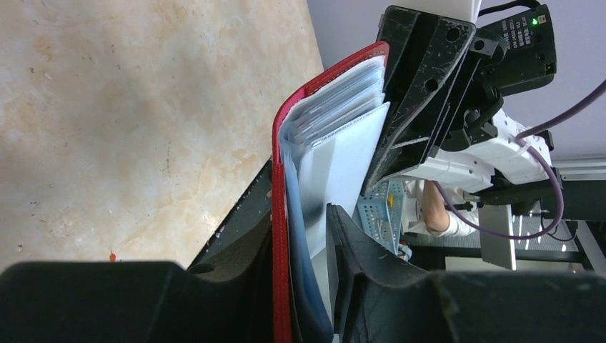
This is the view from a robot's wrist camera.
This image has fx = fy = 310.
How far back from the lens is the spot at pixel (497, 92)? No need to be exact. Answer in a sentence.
The distance from the camera to the spot at pixel (497, 92) is 28 cm.
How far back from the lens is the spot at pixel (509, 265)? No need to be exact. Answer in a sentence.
The distance from the camera to the spot at pixel (509, 265) is 89 cm.
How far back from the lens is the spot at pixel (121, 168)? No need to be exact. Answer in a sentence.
The distance from the camera to the spot at pixel (121, 168) is 24 cm.
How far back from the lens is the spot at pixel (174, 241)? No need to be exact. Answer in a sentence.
The distance from the camera to the spot at pixel (174, 241) is 29 cm.
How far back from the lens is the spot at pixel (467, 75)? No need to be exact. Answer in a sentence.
The distance from the camera to the spot at pixel (467, 75) is 22 cm.
